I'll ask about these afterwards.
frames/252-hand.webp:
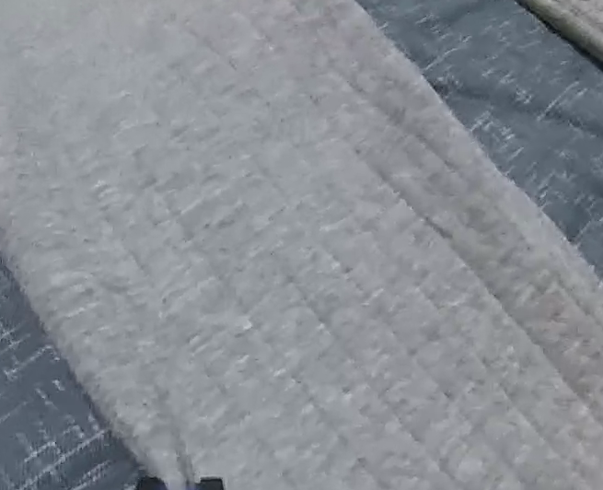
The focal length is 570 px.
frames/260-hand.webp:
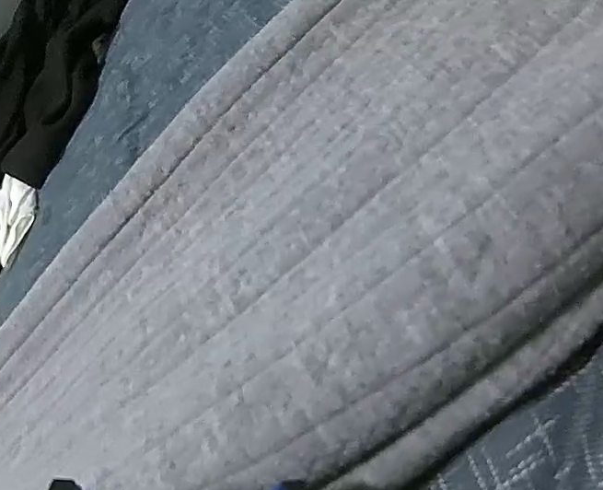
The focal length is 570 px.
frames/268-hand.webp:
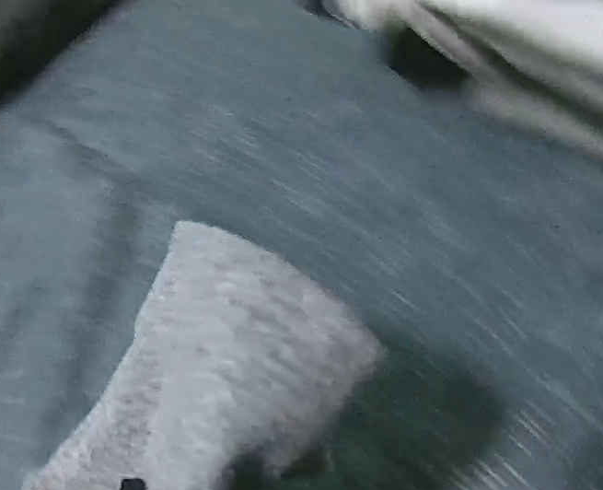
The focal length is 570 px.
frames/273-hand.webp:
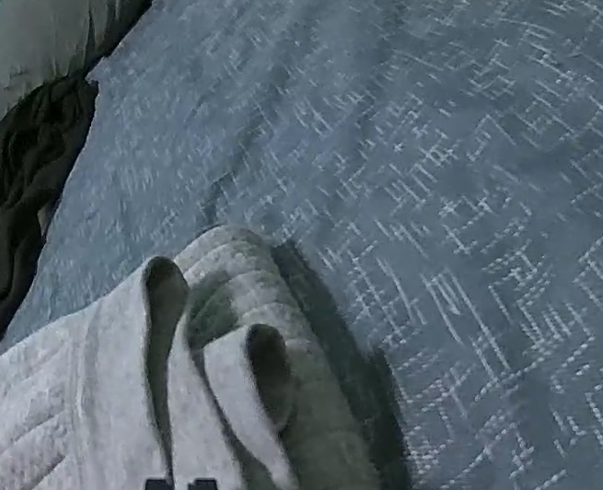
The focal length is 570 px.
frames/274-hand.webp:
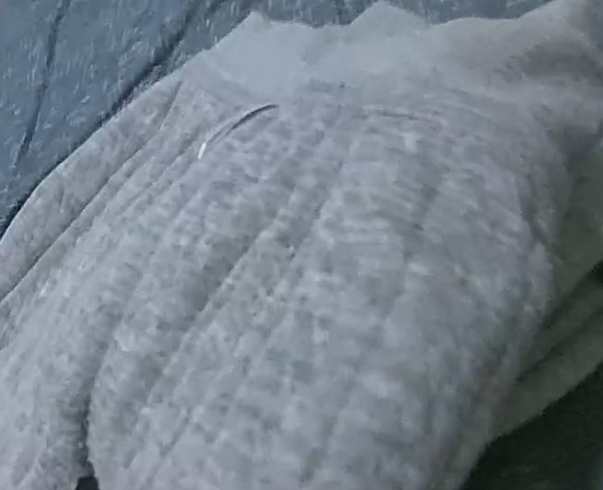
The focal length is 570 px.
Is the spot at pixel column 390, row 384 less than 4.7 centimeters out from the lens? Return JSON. {"result": false}
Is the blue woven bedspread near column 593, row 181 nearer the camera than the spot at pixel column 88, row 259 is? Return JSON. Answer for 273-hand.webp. {"result": true}
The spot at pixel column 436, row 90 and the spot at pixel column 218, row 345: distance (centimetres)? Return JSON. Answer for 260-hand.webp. {"result_cm": 9.5}
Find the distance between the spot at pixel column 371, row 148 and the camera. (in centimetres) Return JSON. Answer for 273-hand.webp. {"result_cm": 26.1}
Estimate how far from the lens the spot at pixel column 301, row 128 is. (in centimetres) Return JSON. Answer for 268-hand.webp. {"result_cm": 33.2}
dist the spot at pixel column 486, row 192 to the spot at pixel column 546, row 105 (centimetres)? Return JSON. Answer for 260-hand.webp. {"result_cm": 2.5}
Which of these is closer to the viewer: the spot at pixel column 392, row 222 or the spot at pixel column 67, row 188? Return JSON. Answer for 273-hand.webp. {"result": "spot at pixel column 392, row 222"}
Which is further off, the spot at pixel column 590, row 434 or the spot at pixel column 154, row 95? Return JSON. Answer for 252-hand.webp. {"result": "spot at pixel column 154, row 95"}
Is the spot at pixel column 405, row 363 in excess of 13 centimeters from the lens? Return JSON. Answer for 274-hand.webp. {"result": false}
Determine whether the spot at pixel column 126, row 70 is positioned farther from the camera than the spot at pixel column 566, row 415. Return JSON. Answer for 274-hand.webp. {"result": true}
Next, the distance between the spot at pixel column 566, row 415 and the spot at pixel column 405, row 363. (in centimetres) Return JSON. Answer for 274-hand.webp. {"result_cm": 10.6}
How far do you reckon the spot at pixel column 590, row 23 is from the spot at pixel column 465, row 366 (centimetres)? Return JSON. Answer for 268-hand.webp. {"result_cm": 12.4}
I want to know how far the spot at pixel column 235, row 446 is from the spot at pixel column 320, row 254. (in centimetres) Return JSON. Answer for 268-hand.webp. {"result_cm": 16.1}
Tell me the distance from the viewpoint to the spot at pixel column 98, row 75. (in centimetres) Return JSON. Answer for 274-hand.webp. {"result_cm": 35.6}
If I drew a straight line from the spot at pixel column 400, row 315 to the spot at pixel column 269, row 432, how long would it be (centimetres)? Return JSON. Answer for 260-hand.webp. {"result_cm": 4.2}
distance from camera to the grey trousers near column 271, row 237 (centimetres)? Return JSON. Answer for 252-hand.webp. {"result_cm": 16.5}
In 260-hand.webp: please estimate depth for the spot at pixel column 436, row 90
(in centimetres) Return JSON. {"result_cm": 15.0}
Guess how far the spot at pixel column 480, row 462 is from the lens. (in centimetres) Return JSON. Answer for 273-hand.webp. {"result_cm": 14.6}
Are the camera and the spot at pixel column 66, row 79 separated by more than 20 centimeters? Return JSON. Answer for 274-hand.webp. {"result": true}
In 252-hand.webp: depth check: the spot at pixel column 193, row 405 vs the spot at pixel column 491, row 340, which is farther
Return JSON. {"result": "spot at pixel column 491, row 340"}
